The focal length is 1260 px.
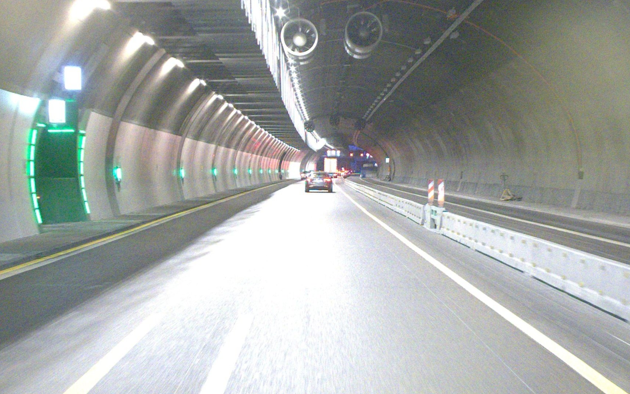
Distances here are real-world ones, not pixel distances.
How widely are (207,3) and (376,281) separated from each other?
43.7 feet

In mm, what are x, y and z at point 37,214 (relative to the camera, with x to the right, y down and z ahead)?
(-5966, 372, 27093)

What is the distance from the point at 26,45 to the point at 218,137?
4679 centimetres

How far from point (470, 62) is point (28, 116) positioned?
38.0 metres

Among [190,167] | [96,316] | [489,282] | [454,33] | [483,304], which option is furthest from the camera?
[190,167]

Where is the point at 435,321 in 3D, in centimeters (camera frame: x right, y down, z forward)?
(120, 123, 1249)

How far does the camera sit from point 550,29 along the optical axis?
1692 inches

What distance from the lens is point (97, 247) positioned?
23524 mm

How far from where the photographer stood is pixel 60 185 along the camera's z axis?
33.2 metres

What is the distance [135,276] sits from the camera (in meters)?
17.6

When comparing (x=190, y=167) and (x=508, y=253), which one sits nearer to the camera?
(x=508, y=253)

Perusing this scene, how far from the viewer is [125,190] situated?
39.6 meters

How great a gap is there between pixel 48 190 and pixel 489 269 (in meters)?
16.9

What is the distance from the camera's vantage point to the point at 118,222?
105ft

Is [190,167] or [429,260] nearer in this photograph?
[429,260]

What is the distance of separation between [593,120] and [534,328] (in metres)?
36.6

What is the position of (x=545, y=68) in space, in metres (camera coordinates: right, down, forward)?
(9.05, -5.01, 49.21)

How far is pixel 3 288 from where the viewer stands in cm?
1548

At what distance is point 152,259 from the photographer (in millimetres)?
20693

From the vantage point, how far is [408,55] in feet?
229

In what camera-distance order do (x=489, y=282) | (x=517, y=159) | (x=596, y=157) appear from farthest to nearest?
(x=517, y=159), (x=596, y=157), (x=489, y=282)

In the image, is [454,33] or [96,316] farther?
[454,33]

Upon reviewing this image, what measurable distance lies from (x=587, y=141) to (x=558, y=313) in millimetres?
37225
